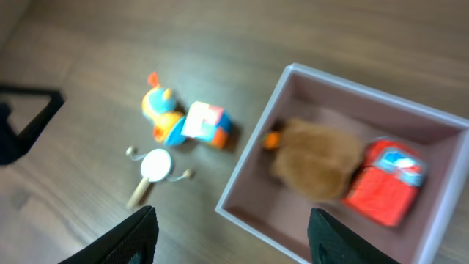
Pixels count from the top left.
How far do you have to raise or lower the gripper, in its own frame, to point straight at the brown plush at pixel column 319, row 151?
The up/down offset of the brown plush at pixel column 319, row 151 from the tool axis, in gripper coordinates, is 5.9 centimetres down.
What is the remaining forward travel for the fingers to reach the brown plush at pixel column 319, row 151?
16.0 centimetres.
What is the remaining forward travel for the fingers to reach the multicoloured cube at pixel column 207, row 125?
24.0 centimetres.
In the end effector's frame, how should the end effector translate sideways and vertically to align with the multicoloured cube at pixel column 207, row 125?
Go 3.7 centimetres to the left and 6.2 centimetres down.
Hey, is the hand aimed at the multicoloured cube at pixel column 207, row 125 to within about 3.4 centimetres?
No.
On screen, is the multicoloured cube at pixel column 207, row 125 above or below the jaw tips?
The multicoloured cube at pixel column 207, row 125 appears above the jaw tips in the image.
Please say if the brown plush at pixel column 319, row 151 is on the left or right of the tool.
Looks like right.
